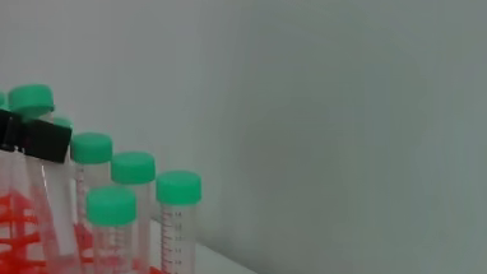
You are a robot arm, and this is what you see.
Compared with 0.96 centimeters, is the green cap located at (111, 205) wider? Return a boolean.
=> true
What is the camera-frame offset (left/right, up/down, forward/back) of the green cap located at (111, 205) relative to the test tube located at (179, 186)? Answer in centimeters.
=> 2.3 left, then 0.9 down, then 2.7 back
